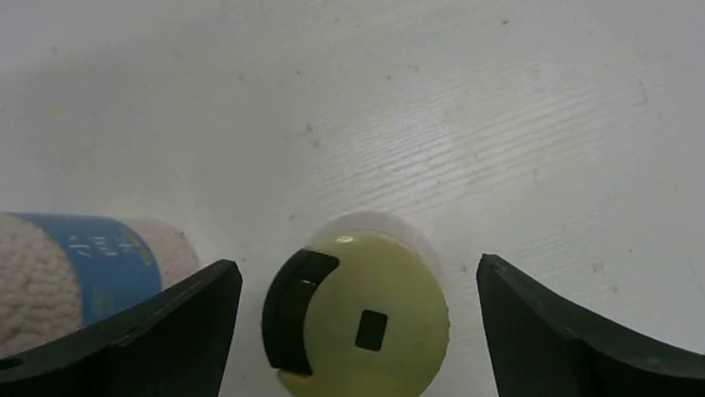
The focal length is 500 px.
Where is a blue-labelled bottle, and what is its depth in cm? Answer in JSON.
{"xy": [59, 271], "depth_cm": 13.5}
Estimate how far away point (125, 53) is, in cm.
23.6
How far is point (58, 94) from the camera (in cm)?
23.6
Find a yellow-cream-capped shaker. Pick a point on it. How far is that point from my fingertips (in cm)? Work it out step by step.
Where the fingertips would meet: pixel (357, 269), depth: about 14.9 cm
Yellow-cream-capped shaker: pixel (360, 328), depth: about 12.0 cm
Ahead = object depth - fingertip depth = 12.0 - 14.9 = -2.9 cm
Right of the fingertips: about 0.2 cm
Down from the fingertips: about 1.1 cm
Distance = sqrt(ahead^2 + right^2 + down^2) = sqrt((-2.9)^2 + 0.2^2 + 1.1^2) = 3.1 cm
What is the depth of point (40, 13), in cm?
23.8
